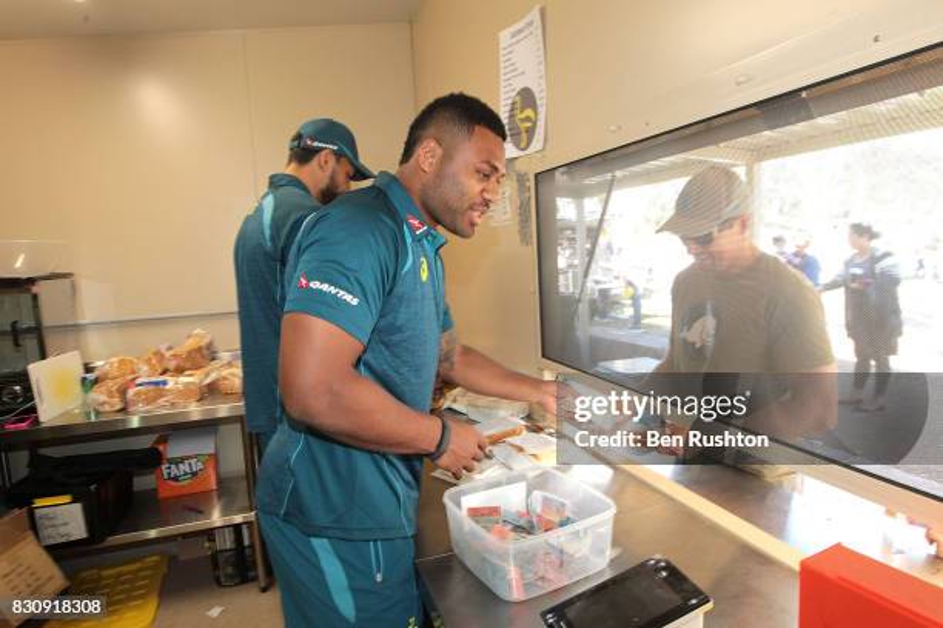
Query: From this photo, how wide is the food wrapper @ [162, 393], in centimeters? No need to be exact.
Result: 12cm
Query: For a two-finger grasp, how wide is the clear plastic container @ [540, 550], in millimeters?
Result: 295mm
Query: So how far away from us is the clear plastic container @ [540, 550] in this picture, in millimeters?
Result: 1238mm
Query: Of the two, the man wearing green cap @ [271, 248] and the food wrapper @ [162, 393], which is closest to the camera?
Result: The man wearing green cap
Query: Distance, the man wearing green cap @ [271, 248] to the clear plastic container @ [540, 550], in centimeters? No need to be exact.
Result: 124cm
